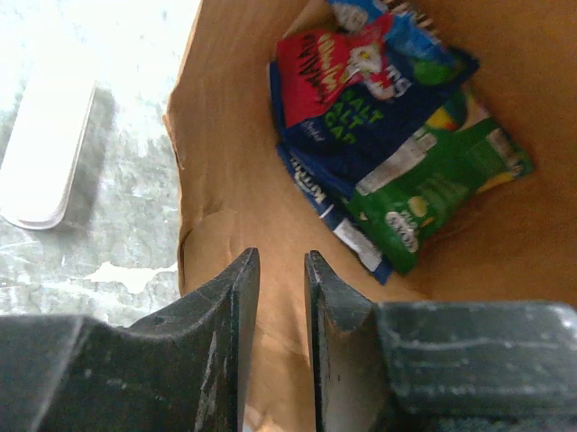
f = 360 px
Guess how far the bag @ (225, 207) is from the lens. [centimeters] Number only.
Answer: 24.6
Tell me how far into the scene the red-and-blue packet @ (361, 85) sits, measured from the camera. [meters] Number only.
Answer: 0.308
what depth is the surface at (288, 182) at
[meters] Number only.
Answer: 0.296
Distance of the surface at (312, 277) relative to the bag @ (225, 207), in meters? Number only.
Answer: 0.149
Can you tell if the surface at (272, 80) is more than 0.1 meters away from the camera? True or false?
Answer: true
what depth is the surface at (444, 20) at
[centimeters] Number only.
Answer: 30.3
